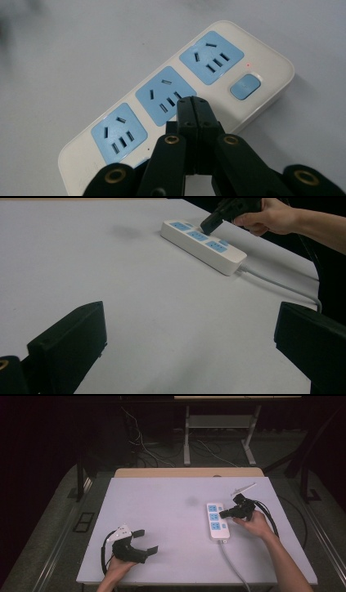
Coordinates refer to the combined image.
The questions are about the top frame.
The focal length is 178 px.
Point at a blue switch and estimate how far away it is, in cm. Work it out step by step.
Location: (245, 86)
Edge pixels: (234, 96), (256, 77)
Size in the image = sqrt((256 - 234)**2 + (96 - 77)**2) = 29 px
Physical size ~ 1.8 cm
Distance = focal length * physical size / size in the image = 178 * 1.8 / 29 = 11.0 cm
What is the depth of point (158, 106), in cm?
12.2
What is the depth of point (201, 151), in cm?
7.4
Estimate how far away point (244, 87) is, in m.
0.11
